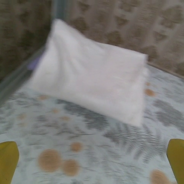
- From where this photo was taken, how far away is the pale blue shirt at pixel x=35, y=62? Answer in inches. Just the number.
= 15.2
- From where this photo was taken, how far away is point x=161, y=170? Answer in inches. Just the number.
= 12.0
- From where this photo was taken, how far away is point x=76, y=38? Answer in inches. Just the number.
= 15.4
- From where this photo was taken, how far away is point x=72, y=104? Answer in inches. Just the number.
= 14.0
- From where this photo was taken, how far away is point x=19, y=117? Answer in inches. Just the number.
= 11.9
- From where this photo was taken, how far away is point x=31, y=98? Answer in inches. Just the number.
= 13.4
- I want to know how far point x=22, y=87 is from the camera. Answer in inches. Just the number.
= 13.8
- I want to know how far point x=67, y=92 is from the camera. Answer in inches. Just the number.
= 12.6
